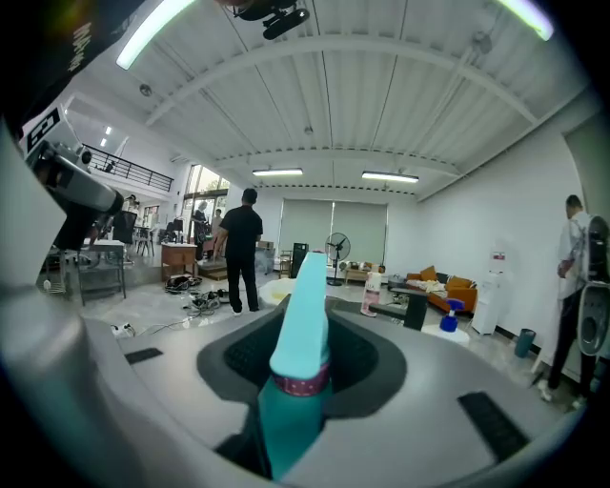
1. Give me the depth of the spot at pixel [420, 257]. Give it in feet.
Depth: 11.6 feet.
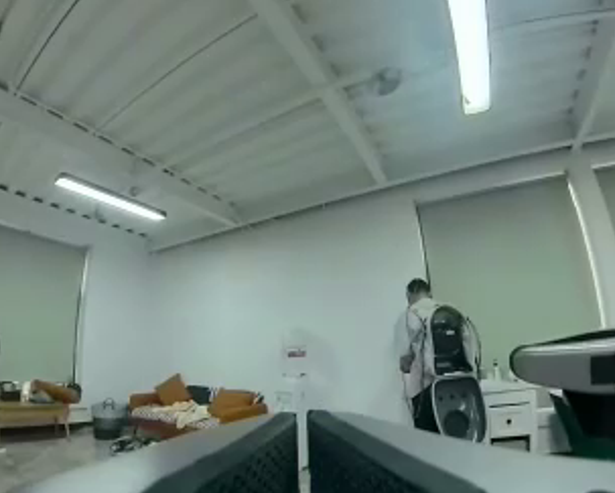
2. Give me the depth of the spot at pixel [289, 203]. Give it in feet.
Depth: 11.2 feet.
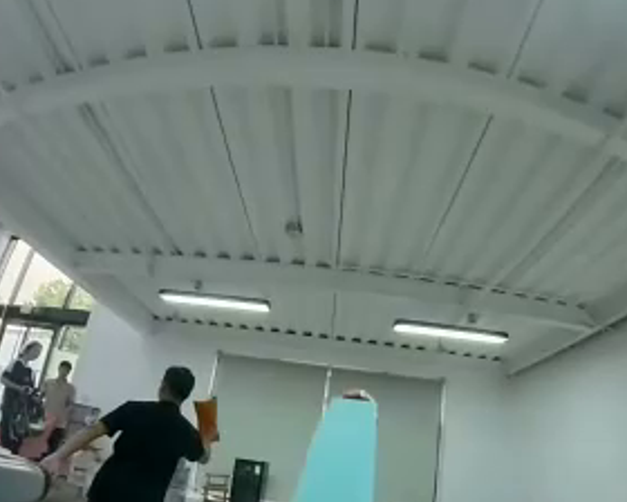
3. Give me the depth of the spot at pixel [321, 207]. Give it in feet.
Depth: 8.3 feet.
